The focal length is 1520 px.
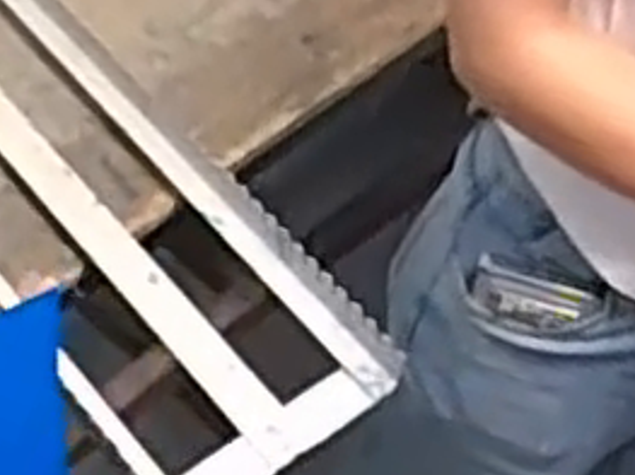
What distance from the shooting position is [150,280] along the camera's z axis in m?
0.961

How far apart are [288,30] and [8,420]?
1.593ft

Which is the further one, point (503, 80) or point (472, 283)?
point (472, 283)

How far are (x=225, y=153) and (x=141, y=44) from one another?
0.114 m

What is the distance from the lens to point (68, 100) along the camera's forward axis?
105.3 cm

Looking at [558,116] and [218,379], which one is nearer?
[558,116]

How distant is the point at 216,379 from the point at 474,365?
17.5 centimetres

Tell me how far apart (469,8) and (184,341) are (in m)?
0.276

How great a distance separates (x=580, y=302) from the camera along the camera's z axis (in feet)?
2.972

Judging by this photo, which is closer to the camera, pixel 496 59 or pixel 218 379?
pixel 496 59

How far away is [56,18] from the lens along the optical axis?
1.090 m

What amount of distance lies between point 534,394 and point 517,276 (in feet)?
0.326

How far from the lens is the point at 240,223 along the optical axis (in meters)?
0.975

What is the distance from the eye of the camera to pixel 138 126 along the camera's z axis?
1.034 meters

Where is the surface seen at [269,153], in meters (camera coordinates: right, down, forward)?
(-0.034, -0.060, 1.080)

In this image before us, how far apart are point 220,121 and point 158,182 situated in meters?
0.077

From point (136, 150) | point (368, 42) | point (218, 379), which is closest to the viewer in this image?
point (218, 379)

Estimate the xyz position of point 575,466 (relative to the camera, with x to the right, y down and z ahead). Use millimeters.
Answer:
(172, 153, 1039)

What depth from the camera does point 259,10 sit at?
1.138 meters

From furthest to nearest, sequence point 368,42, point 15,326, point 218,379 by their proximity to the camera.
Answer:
1. point 368,42
2. point 218,379
3. point 15,326

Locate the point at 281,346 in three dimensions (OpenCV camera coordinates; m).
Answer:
(-0.028, 0.085, 1.192)

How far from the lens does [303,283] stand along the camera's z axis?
94.9 cm

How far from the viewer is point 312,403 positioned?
91.2cm
